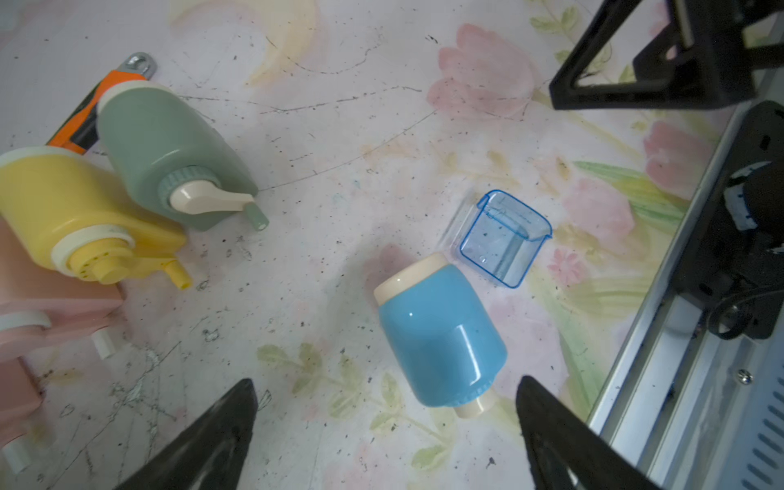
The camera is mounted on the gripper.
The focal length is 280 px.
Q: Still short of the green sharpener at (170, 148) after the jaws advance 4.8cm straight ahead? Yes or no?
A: yes
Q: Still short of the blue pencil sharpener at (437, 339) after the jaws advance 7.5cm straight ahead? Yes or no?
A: no
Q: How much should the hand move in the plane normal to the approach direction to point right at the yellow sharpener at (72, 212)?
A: It's 17.7cm to the left and 3.0cm up.
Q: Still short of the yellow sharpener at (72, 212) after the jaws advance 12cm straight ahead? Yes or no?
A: no
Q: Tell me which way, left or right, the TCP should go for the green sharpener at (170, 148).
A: Hmm, left.
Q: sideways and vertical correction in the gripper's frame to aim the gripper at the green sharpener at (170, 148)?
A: It's 12.7cm to the left and 5.9cm up.
